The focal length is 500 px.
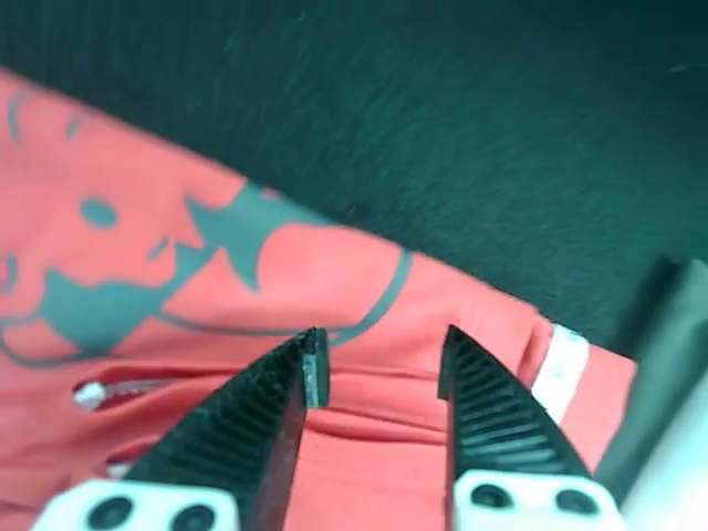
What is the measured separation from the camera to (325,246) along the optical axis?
15.4 cm

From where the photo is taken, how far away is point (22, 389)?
0.478 feet

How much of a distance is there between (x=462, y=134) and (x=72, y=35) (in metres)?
0.120

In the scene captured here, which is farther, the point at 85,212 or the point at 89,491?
the point at 85,212

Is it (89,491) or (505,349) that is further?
(505,349)

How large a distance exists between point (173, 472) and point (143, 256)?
0.266 ft

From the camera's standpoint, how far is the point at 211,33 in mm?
148

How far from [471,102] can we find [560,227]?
0.171 ft

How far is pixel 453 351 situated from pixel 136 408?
0.297ft

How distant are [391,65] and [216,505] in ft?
0.428

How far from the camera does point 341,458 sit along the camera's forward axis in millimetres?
156

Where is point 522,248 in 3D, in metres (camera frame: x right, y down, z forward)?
(0.059, -0.003, 0.171)

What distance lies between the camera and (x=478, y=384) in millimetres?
105

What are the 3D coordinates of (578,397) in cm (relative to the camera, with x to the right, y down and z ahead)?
(7.4, 4.5, 16.2)

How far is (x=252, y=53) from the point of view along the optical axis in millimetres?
151

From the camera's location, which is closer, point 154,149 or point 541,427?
point 541,427

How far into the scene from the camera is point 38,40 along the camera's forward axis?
0.468ft

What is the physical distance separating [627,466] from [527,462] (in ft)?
0.357

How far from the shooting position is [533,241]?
171mm

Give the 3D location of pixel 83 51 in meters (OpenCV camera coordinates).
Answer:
(-0.076, -0.059, 0.145)

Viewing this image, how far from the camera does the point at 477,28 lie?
0.158 m
